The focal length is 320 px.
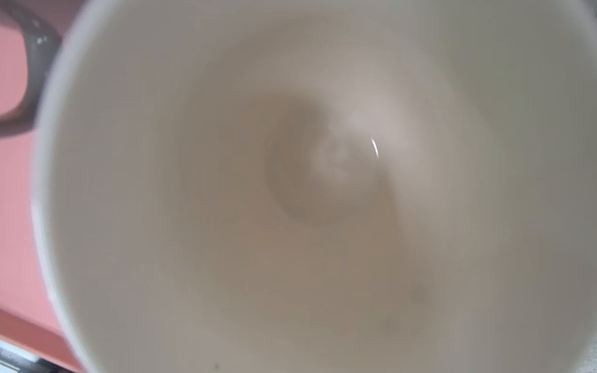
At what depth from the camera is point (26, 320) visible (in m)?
0.20

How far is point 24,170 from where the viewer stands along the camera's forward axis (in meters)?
0.19

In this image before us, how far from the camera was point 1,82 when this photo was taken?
0.18 m

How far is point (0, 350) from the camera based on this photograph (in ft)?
0.68

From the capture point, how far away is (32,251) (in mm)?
194

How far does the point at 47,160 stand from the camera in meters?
0.04
